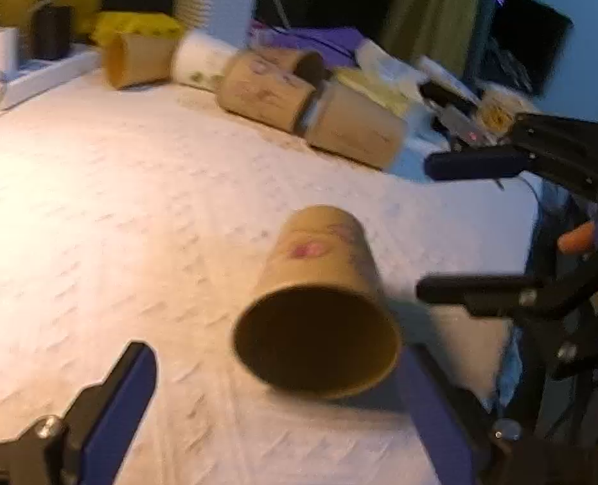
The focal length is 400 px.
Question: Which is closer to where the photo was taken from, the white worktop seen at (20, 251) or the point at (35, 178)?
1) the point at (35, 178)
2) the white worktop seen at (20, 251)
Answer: 2)

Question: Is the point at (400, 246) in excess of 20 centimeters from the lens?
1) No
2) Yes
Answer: 2)

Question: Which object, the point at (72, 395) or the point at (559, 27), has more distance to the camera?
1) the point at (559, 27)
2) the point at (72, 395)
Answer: 1)

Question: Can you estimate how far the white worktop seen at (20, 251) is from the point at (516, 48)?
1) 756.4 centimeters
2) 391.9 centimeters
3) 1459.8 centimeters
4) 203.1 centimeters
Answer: 4)

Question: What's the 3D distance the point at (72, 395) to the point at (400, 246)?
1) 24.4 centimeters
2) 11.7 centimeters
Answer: 1)

